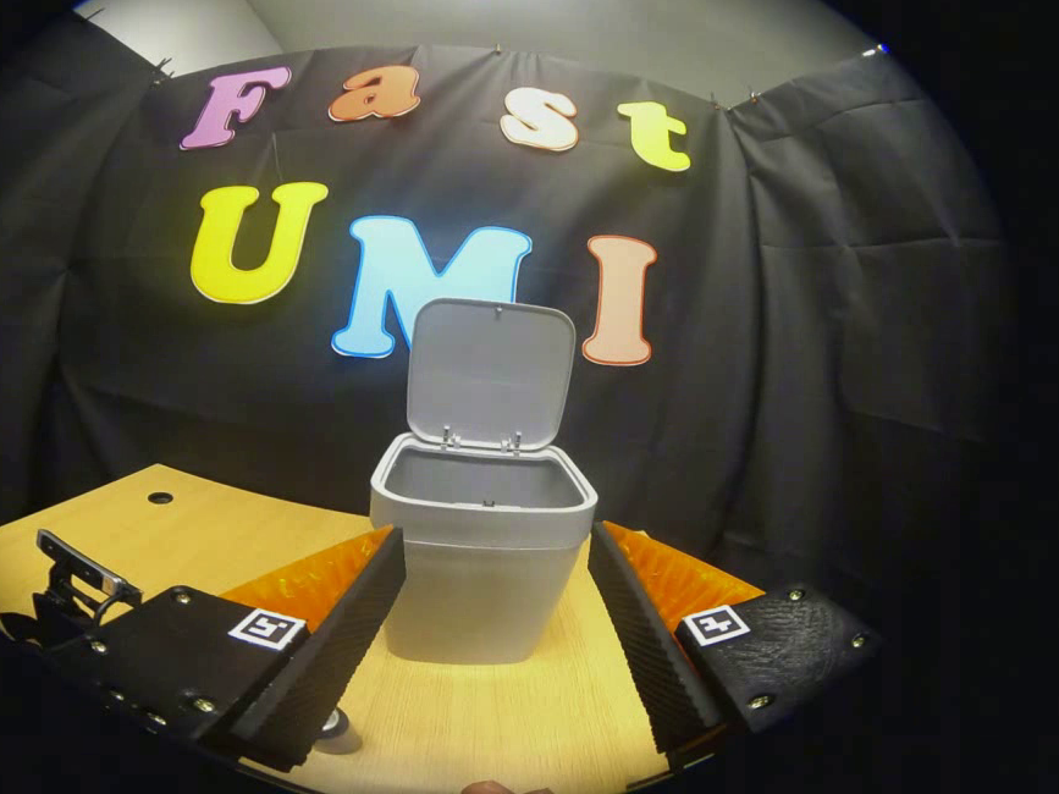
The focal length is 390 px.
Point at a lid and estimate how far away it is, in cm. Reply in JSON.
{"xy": [491, 358], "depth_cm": 46.8}
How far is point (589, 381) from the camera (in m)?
0.80
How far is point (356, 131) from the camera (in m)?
0.69
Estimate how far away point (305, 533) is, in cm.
57.5
